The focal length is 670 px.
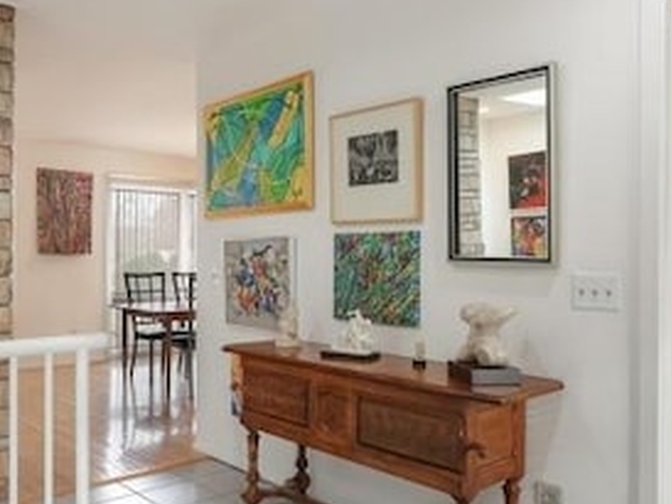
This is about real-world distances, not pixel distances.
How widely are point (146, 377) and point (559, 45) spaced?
17.4ft

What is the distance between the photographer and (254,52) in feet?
12.0

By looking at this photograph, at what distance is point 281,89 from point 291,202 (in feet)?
1.94

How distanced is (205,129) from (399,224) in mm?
1662

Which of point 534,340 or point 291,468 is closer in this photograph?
point 534,340

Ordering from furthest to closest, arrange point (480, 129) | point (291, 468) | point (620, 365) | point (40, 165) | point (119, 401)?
point (40, 165)
point (119, 401)
point (291, 468)
point (480, 129)
point (620, 365)

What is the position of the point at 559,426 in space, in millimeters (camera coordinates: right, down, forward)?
(771, 607, 2328)

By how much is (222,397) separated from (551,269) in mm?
2203

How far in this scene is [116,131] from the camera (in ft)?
21.5

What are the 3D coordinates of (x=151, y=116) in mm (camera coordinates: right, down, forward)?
(-1652, -1198, 5908)

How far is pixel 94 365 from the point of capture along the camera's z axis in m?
6.99

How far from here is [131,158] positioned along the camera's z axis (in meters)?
7.68

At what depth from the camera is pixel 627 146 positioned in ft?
7.10

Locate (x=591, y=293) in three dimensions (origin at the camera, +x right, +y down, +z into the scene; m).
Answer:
(0.84, 0.14, 2.24)

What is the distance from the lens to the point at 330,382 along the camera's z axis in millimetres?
2575

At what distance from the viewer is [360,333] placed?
2713 millimetres

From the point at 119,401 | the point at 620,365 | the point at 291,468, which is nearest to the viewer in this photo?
the point at 620,365

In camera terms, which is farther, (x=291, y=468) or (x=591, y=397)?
(x=291, y=468)

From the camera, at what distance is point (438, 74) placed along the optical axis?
2.71 m

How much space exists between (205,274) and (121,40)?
1.43 metres

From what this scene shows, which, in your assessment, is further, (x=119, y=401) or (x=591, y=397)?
(x=119, y=401)

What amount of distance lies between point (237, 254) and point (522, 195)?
1.80 meters

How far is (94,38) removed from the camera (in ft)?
12.3
